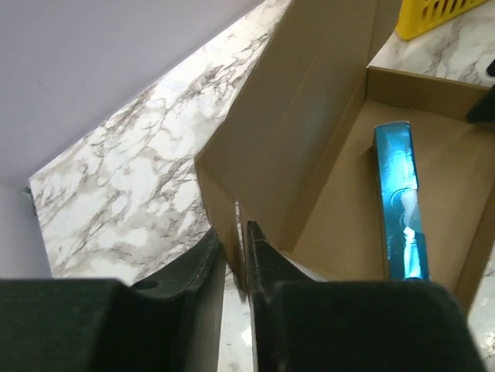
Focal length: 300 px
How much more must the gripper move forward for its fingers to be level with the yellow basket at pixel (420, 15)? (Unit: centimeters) approx. 35.0 centimeters
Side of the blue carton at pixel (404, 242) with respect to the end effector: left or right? right
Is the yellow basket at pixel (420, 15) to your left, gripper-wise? no
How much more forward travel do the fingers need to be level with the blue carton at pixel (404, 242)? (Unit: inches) approx. 2.7 inches
